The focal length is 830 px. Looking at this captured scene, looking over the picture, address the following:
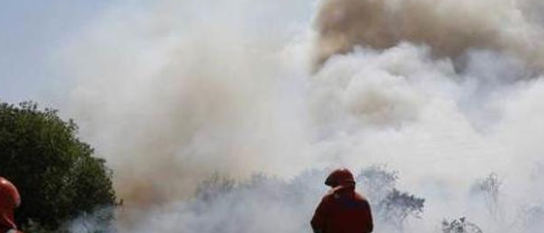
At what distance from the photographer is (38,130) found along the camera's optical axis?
37.1ft

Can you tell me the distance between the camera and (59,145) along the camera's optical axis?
11.5 meters

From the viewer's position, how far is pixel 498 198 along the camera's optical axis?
56.2 feet

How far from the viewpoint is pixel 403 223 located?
611 inches

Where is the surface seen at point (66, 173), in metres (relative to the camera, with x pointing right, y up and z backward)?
(-2.90, -0.79, -11.50)

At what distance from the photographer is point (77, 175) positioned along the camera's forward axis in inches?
462

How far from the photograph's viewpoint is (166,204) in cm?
1877

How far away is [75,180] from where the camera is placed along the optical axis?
460 inches

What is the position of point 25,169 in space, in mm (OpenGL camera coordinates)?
(-3378, -720, -11117)

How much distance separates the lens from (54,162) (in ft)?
37.3

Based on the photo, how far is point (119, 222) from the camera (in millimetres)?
14960

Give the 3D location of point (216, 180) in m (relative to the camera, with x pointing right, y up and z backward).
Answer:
(-1.29, -1.47, -19.18)
